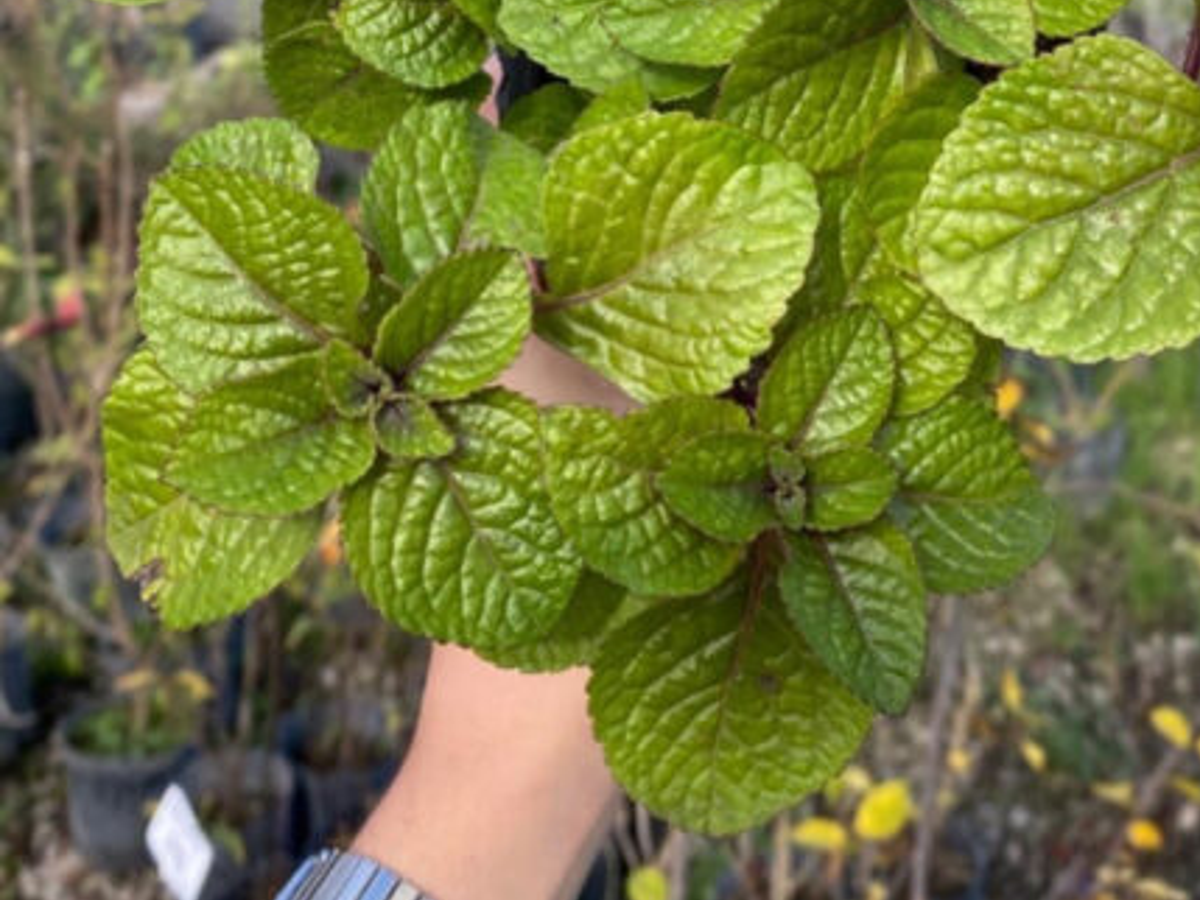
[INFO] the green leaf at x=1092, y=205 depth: 2 feet
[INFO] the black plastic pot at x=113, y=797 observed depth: 7 feet
